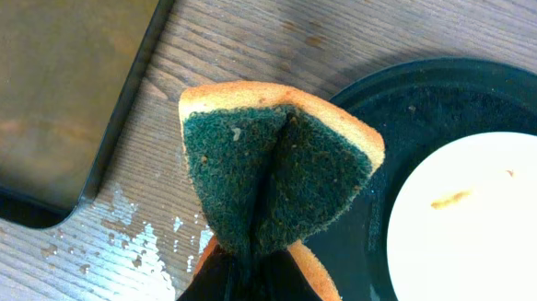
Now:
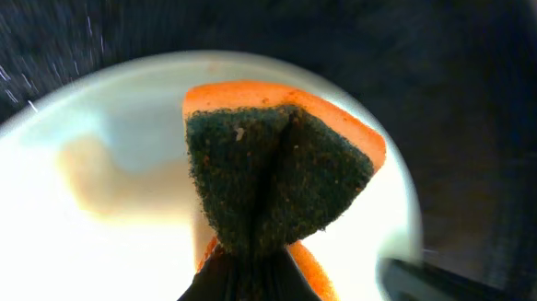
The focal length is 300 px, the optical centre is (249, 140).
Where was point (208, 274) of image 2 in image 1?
on the gripper
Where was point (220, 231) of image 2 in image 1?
on the gripper
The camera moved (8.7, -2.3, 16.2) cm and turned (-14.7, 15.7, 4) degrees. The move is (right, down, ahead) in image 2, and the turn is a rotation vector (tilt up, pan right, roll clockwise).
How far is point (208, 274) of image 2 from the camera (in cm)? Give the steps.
In image 1: it moves with the camera, so can't triangulate
Estimated depth ≈ 6.5 cm
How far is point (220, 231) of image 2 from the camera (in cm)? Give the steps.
In image 1: it moves with the camera, so can't triangulate
Estimated depth ≈ 7.4 cm
